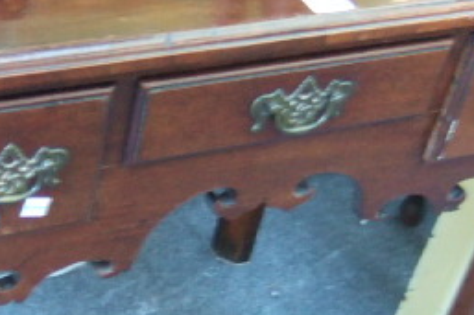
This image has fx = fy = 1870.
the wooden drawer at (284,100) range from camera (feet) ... 5.9
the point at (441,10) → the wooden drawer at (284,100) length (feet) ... 0.6
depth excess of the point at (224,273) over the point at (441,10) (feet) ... 3.3
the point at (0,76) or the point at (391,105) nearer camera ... point at (0,76)
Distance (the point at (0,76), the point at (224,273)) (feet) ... 4.0
